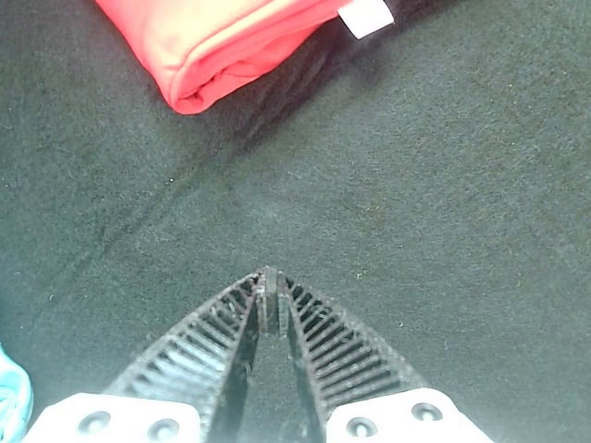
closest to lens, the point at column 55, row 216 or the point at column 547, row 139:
the point at column 547, row 139
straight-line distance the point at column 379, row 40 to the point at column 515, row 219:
9cm
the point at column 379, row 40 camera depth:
17cm
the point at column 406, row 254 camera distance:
16cm
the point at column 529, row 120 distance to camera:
15cm
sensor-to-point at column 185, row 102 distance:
15cm
